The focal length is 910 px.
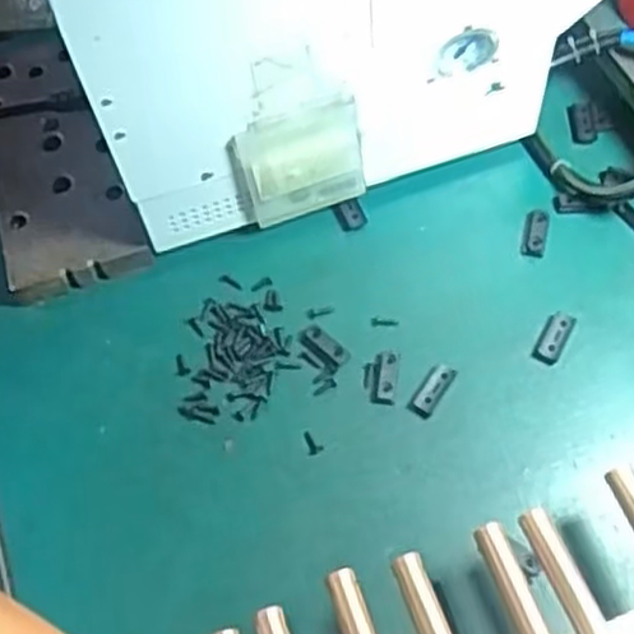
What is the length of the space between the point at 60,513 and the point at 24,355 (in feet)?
0.405

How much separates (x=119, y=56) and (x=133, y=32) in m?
0.019

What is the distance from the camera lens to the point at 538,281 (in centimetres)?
65.1

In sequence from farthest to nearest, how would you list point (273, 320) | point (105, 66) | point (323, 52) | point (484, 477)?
point (273, 320) > point (484, 477) > point (323, 52) > point (105, 66)

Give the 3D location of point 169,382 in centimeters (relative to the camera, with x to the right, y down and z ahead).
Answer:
(-10.2, 4.3, 63.5)

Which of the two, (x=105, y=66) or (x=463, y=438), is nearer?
(x=105, y=66)

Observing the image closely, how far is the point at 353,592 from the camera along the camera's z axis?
499 millimetres

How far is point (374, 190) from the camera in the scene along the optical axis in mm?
684

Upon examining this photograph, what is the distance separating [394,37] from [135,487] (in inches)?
12.99

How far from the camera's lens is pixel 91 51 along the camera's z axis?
1.560ft

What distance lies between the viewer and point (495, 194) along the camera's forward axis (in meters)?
0.692

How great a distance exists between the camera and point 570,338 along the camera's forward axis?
2.051 ft

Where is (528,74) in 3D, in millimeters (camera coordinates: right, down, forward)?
(147, -168, 621)

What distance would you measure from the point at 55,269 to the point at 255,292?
146 millimetres

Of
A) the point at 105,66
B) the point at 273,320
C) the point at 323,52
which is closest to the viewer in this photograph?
the point at 105,66

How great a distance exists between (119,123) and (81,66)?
5.1 centimetres

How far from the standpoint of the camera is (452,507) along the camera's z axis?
58.4cm

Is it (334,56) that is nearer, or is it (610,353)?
(334,56)

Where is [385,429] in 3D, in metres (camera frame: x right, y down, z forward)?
(0.045, 0.072, 0.611)

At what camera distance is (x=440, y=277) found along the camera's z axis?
0.658 metres

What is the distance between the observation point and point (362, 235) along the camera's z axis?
67.8 cm

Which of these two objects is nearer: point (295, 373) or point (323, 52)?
point (323, 52)

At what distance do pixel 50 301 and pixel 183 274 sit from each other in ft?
0.328
